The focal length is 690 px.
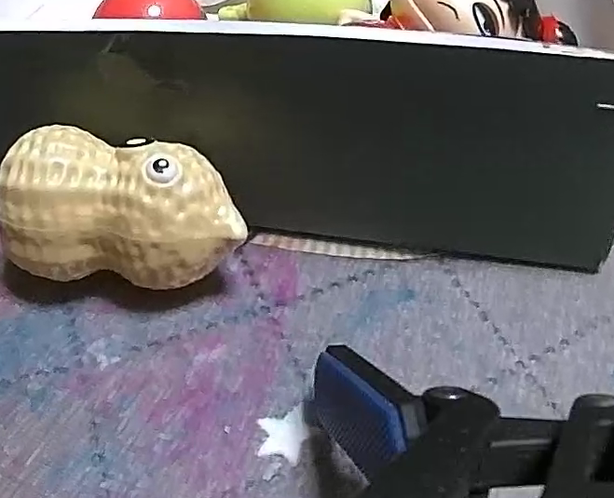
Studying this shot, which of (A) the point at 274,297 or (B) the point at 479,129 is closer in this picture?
(B) the point at 479,129

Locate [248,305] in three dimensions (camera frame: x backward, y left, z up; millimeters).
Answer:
(-203, 17, -17)

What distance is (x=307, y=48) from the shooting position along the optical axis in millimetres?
176

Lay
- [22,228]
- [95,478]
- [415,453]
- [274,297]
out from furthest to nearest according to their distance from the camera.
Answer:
[274,297] > [22,228] > [95,478] > [415,453]

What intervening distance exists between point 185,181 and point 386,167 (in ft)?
0.189

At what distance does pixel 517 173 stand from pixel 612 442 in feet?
0.374

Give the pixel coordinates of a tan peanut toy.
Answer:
(116, 217)

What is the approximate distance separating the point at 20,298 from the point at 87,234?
0.038 meters

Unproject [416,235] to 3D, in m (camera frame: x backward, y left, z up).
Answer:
(-0.213, -0.034, 0.004)

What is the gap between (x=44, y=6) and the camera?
35.9cm

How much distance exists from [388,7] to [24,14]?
0.210 m

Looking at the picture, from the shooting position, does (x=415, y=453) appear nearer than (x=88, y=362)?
Yes

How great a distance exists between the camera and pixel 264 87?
18.5cm

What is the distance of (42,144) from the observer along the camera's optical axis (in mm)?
182

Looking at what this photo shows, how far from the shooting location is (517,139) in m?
0.185

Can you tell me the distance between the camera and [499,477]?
0.096 metres

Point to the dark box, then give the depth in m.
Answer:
(275,139), 0.197 m

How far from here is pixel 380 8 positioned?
0.864 feet

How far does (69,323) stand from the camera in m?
0.195
